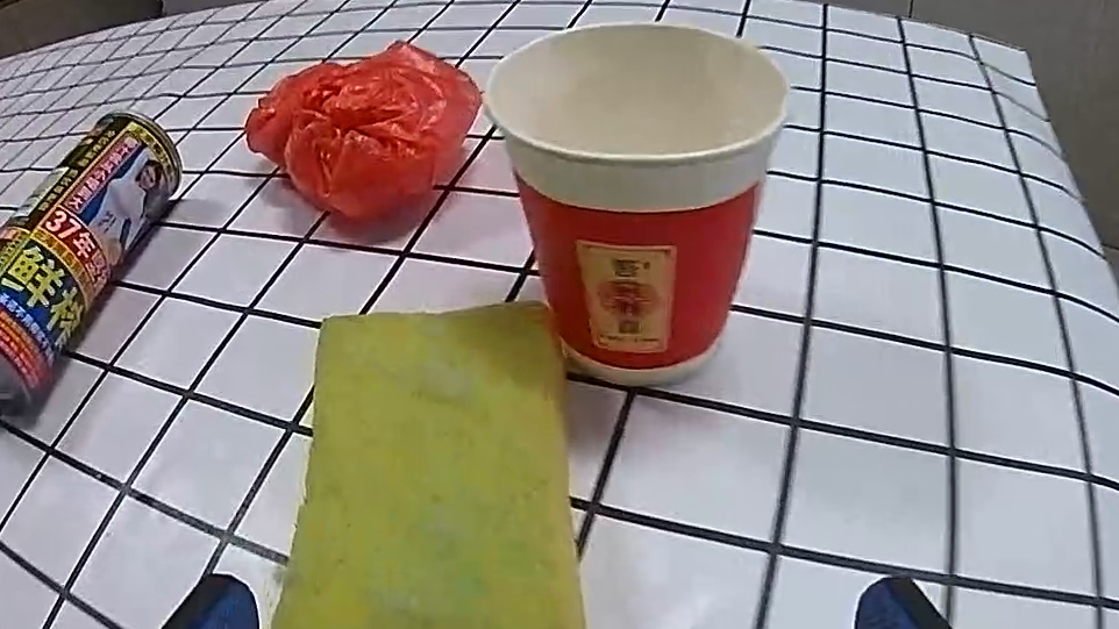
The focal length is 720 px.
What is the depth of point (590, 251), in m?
0.16
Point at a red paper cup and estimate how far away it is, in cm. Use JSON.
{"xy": [635, 131], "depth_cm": 18.2}
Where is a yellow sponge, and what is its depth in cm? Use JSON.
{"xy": [434, 567], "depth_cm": 14.4}
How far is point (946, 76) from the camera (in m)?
0.31
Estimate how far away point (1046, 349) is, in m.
0.19
